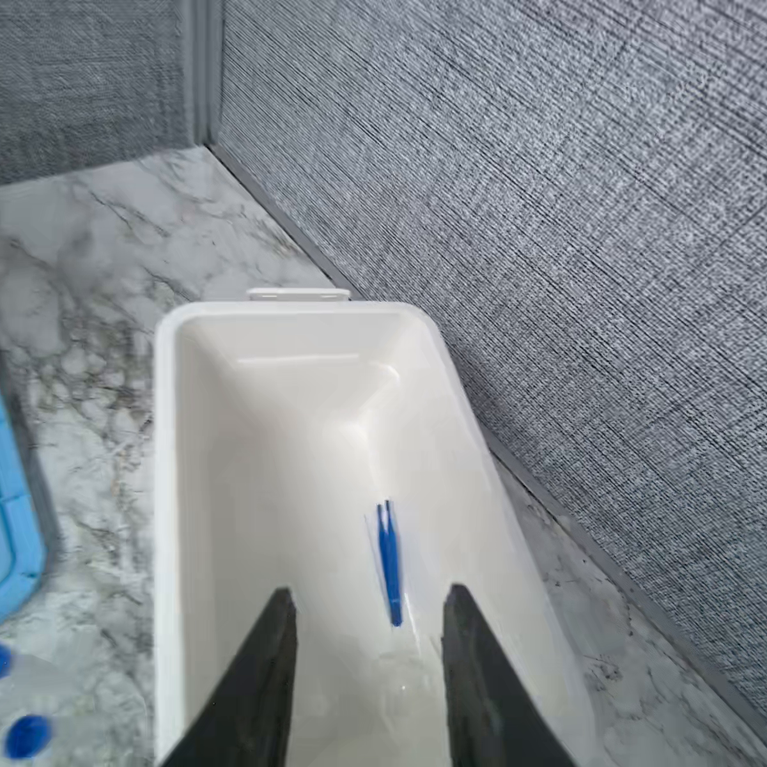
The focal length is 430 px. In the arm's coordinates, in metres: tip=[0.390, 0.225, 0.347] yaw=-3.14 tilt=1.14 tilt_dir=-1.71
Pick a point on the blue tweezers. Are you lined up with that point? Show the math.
Blue tweezers: pixel (389, 564)
Going straight down, the gripper lands at: (237, 689)
Error right in the picture ~ 0.131 m
Error up in the picture ~ 0.096 m
Picture right, in the arm's axes = (cos(yaw), sin(yaw)) = (cos(-3.14), sin(-3.14)) = (-1.000, -0.002)
Picture up, in the arm's axes = (-sin(yaw), cos(yaw)) = (0.002, -1.000)
Move = error right * picture right + error up * picture up = 0.131 * (-1.000, -0.002) + 0.096 * (0.002, -1.000) = (-0.131, -0.096) m
Target = tip + move = (0.390, 0.225) + (-0.131, -0.096) = (0.259, 0.129) m
Length of the move = sqrt((-0.131)**2 + (-0.096)**2) = 0.162 m
Lined up (within 0.02 m)? 0.162 >= 0.02, so no
